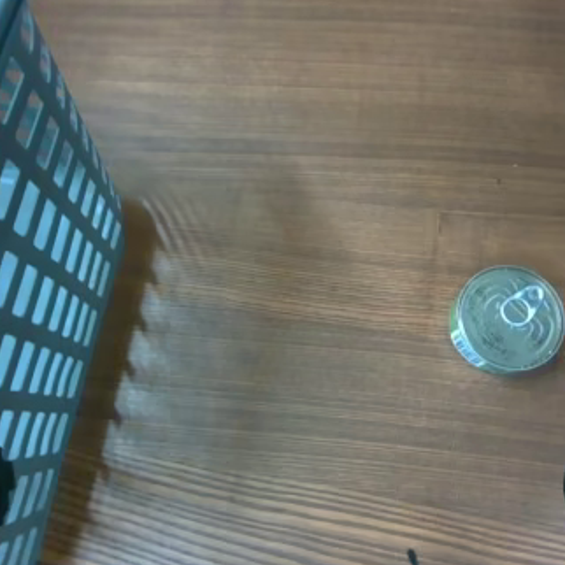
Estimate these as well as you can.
The can near x=506, y=311 width? No need to be exact.
8 centimetres
